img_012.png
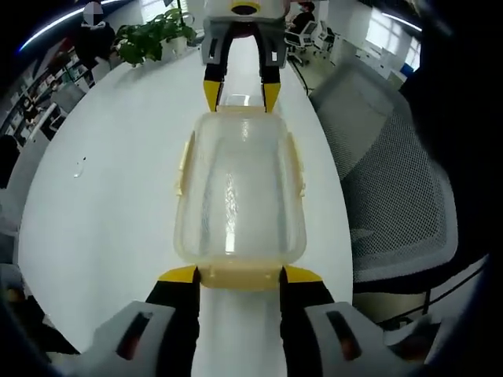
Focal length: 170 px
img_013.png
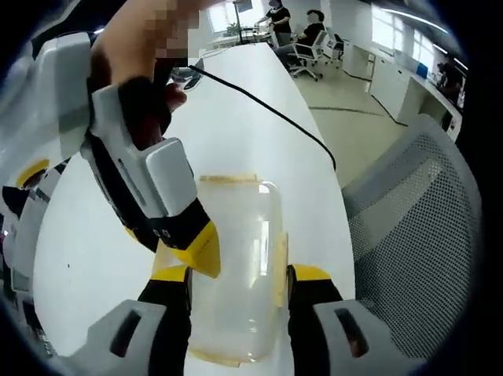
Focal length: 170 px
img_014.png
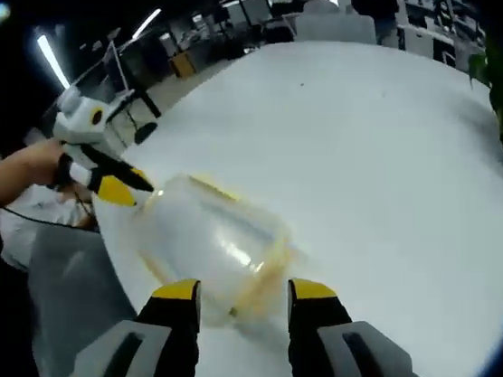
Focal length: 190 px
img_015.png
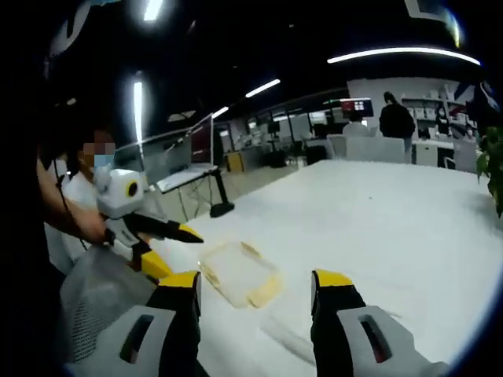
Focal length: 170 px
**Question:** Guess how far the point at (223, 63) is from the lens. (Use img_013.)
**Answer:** It's about 722 millimeters away.

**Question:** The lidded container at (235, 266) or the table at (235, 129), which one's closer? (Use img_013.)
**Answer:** That's the lidded container.

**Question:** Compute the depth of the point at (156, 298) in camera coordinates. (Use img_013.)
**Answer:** Somewhere near 60 millimeters.

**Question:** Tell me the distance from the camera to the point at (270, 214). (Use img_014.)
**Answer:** Approximately 247 millimeters.

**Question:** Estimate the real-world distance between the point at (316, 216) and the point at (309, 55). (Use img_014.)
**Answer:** My estimate is 687 millimeters.

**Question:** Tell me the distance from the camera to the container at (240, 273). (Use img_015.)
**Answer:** Somewhere near 296 millimeters.

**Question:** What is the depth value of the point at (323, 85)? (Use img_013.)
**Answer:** About 2125 millimeters from the camera.

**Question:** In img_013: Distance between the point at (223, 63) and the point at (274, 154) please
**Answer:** ~793 millimeters

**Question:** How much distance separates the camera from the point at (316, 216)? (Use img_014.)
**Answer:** The point at (316, 216) sits about 224 millimeters away.

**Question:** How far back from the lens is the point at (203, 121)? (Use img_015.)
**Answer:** About 732 millimeters.

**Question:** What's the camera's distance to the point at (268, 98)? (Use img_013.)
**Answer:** Around 401 millimeters.

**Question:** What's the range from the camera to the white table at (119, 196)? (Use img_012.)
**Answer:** The depth is 239 millimeters.

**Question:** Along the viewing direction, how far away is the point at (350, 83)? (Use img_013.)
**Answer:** About 2165 millimeters from the camera.

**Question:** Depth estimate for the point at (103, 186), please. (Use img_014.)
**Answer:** Looks like 176 millimeters.

